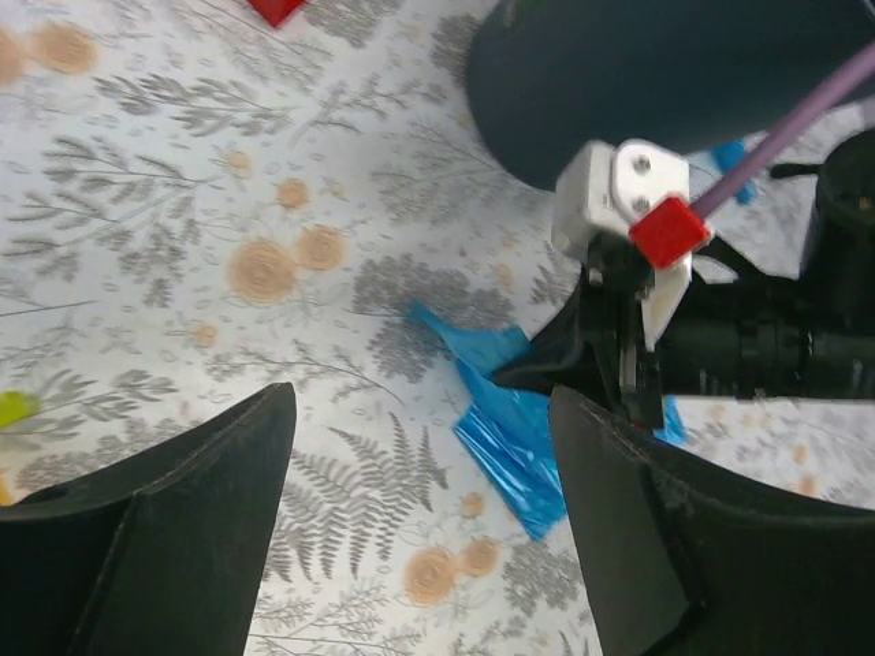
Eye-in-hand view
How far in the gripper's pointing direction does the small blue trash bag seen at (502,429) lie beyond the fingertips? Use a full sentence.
The fingertips would come level with the small blue trash bag seen at (502,429) after a forward move of 119 mm.

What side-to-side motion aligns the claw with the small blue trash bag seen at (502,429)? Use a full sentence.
The horizontal offset in the image from the tool tip to the small blue trash bag seen at (502,429) is 57 mm right.

